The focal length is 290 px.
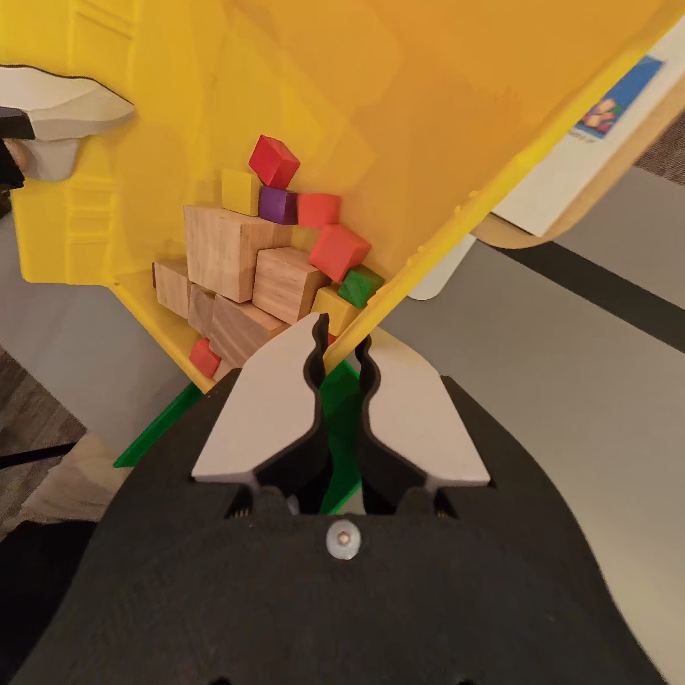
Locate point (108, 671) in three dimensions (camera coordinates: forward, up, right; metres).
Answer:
(0.037, -0.042, -0.030)

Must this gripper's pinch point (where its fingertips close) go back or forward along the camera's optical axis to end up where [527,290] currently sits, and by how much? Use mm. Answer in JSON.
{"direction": "forward", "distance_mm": 242}

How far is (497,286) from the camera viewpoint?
1.285ft

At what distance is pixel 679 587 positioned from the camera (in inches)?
12.60

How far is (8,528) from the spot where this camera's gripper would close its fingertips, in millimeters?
680

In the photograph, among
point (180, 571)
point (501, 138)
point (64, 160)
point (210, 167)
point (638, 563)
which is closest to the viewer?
point (180, 571)

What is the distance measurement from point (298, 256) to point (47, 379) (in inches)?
22.63

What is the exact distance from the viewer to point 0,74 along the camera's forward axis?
130 millimetres

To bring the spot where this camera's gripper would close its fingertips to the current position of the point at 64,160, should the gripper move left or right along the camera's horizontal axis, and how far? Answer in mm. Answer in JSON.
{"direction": "left", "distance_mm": 163}

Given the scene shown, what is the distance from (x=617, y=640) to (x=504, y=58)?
18.9 cm

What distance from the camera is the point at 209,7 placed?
16.6 cm

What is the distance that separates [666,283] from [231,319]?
1.678ft

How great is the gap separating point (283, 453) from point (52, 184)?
9.30 inches

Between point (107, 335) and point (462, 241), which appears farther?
point (107, 335)

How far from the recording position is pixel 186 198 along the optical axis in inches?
8.98

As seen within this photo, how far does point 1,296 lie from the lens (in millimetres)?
529

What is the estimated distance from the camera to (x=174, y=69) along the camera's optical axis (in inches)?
6.91

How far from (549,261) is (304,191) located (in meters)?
0.36

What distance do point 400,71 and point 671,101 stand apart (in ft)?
0.53

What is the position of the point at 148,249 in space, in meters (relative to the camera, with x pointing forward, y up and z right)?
(0.243, 0.078, -0.164)

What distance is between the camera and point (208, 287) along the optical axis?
0.659 feet

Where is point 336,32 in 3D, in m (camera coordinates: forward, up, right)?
(0.152, 0.164, -0.003)

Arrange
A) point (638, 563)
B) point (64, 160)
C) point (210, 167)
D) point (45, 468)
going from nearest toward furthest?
point (64, 160) < point (210, 167) < point (638, 563) < point (45, 468)

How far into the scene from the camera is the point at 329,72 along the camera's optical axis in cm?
16.0

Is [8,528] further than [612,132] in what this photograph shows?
Yes

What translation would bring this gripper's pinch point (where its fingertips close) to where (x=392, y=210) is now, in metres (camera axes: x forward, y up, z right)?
(0.025, 0.068, 0.029)

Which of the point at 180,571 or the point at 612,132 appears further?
the point at 612,132
